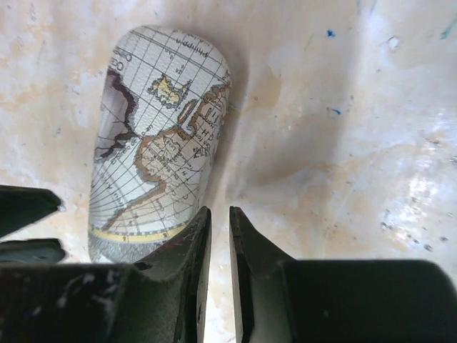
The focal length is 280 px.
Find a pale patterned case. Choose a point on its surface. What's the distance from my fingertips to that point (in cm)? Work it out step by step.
Where the fingertips would meet: pixel (221, 211), depth ~ 14.9 cm
Pale patterned case: pixel (166, 96), depth ~ 12.6 cm
Ahead = object depth - fingertip depth = 12.6 - 14.9 = -2.3 cm
Right of the fingertips ~ -2.4 cm
Down from the fingertips ~ -5.5 cm
Total distance = sqrt(ahead**2 + right**2 + down**2) = sqrt((-2.3)**2 + (-2.4)**2 + (-5.5)**2) = 6.4 cm
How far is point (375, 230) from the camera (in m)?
0.138
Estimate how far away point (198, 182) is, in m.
0.146
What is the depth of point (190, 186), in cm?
14.4
